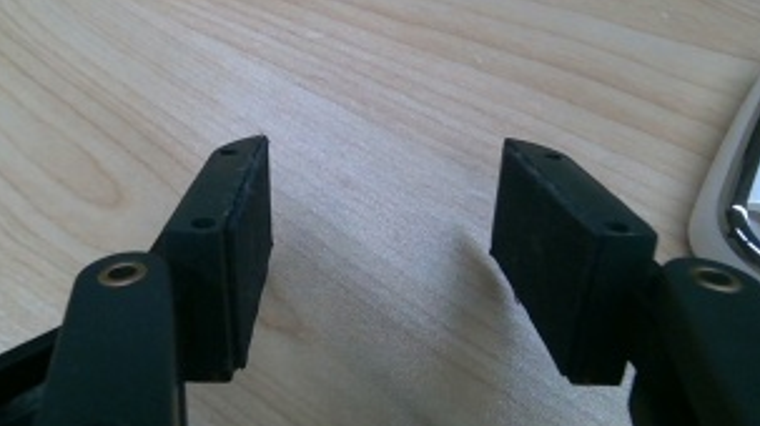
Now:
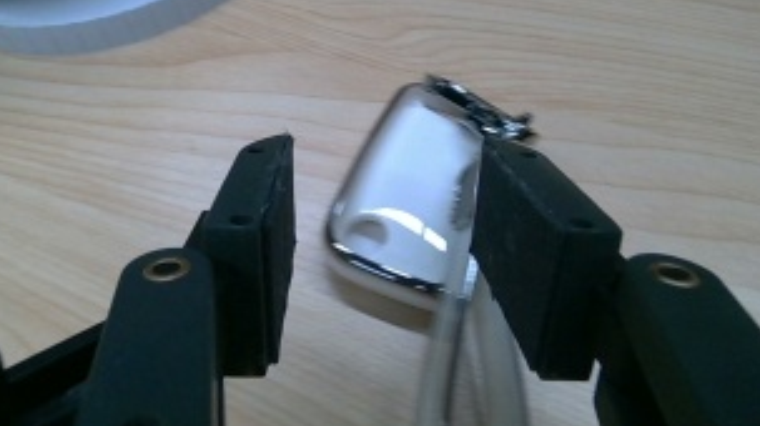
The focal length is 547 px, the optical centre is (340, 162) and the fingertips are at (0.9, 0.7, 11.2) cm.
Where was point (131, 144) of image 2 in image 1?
[391, 37]
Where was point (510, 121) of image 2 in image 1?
out of view
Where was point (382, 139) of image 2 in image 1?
out of view
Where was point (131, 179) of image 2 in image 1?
[395, 83]
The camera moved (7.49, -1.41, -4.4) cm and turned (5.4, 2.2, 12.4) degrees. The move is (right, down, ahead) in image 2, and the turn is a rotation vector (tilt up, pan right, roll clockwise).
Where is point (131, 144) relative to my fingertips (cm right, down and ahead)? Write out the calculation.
Match in image 1: (391, 37)
Lens distortion: small
Corrected for the turn = (391, 37) rotated by (-5.4, -2.2, -12.4) degrees = (347, 84)
Shift in x = 347 - 131 = 216 px
Pixels from centre = 347 - 340 = 7 px
Depth = (focal length × move right - pixels from centre × move ahead) / shift = (547 × 7.49 - 7 × (-4.4)) / 216 = (4097.03 - (-30.8)) / 216 = 4127.83 / 216 = 19.1 cm
Right of the camera = (x - centre x) × depth / focal length = (131 - 340) × 19.1 / 547 = -7.3 cm
Down from the camera = (y - centre y) × depth / focal length = (144 - 162) × 19.1 / 547 = -0.6 cm
Offset = (right, down, depth) - fingertips = (-7.3, -0.6, 19.1) - (0.9, 0.7, 11.2) = (-8.2, -1.3, 7.9) cm
Would closing now pinch that exact spot? no
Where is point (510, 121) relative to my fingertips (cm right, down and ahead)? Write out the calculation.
Match in image 1: out of view, so can't triangulate
Depth ≈ 17.7 cm
Right of the camera = (x - centre x) × depth / focal length = (510 - 340) × 17.7 / 547 = 5.5 cm
Down from the camera = (y - centre y) × depth / focal length = (121 - 162) × 17.7 / 547 = -1.3 cm
Offset = (right, down, depth) - fingertips = (5.5, -1.3, 17.7) - (0.9, 0.7, 11.2) = (4.6, -2.0, 6.5) cm
Would closing now pinch that exact spot? no
